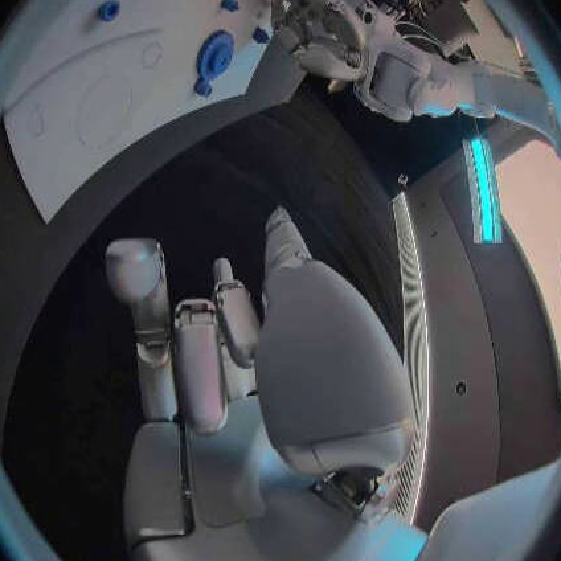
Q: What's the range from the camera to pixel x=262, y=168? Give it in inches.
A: 37.7
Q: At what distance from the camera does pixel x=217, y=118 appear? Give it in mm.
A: 297
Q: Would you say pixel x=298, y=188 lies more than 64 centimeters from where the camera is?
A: Yep.
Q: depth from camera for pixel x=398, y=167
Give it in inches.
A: 81.9
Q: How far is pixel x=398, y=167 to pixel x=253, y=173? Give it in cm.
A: 236.9
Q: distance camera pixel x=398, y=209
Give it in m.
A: 2.071
